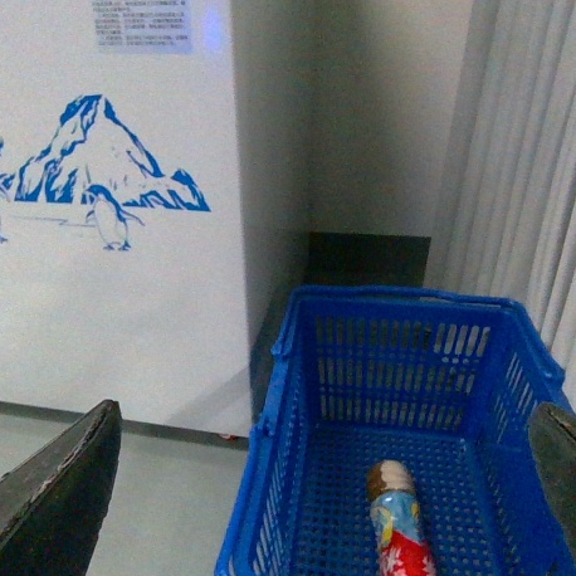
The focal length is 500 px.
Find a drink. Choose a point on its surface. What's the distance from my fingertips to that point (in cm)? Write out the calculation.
Where the fingertips would meet: at (320, 420), depth ≈ 10.0 cm
Drink: at (396, 547), depth ≈ 57.5 cm
Ahead = object depth - fingertip depth = 57.5 - 10.0 = 47.5 cm
Right of the fingertips ≈ 12.6 cm
Down from the fingertips ≈ 25.4 cm
Distance = √(ahead² + right² + down²) = √(47.5² + 12.6² + 25.4²) = 55.3 cm
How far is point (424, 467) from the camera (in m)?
0.718
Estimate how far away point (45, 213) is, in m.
0.570
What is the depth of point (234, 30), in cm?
45.5
